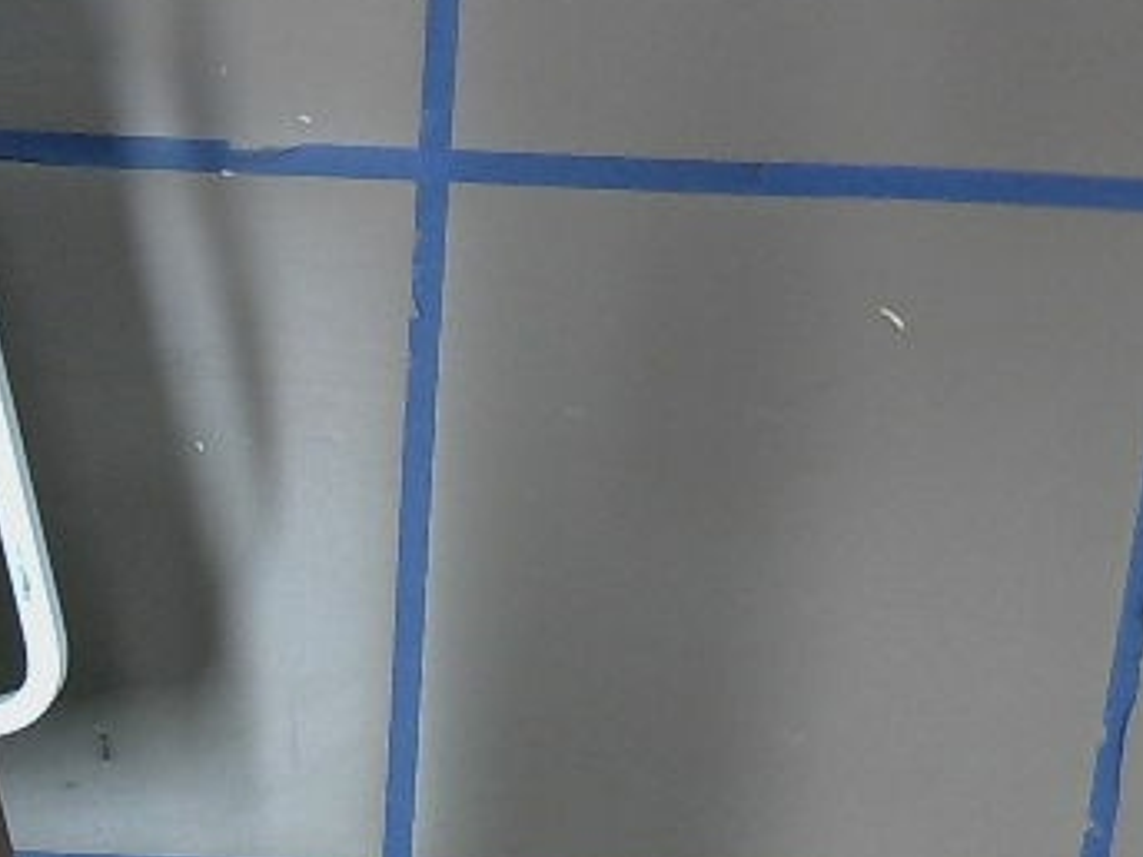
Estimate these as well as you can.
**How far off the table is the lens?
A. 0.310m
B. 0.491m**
B

